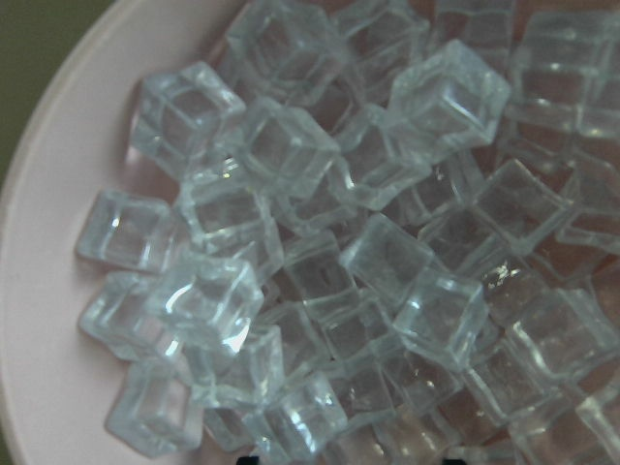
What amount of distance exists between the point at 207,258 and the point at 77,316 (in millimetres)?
38

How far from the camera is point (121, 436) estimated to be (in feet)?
0.425

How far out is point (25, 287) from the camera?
0.105m

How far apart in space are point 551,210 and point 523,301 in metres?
0.031

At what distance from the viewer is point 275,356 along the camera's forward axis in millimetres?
140

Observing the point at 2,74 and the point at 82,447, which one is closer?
the point at 82,447

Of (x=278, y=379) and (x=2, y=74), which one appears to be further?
(x=2, y=74)

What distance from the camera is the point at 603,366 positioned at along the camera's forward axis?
14.1cm

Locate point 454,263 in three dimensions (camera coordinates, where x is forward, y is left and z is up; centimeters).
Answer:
(14.9, -4.8, -1.1)

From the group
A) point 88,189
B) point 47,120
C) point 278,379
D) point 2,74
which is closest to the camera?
point 47,120

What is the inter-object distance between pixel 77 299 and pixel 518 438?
14.6 cm

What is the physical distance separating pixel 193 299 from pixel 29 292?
4.0 centimetres

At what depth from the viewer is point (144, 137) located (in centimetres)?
12.1

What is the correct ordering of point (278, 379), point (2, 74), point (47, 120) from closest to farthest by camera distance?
1. point (47, 120)
2. point (278, 379)
3. point (2, 74)

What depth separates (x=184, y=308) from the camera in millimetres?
128

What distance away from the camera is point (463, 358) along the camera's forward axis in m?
0.141

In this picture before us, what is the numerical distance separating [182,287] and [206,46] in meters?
0.067

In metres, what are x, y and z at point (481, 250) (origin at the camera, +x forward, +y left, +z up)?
(0.150, -0.057, -0.006)

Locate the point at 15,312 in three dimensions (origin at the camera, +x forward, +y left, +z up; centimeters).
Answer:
(10.3, 6.8, -1.9)

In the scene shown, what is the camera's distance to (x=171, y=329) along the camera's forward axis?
12.7 cm

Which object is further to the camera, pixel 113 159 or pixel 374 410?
pixel 374 410

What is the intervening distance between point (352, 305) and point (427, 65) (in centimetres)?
7.8

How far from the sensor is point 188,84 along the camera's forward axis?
0.120 m
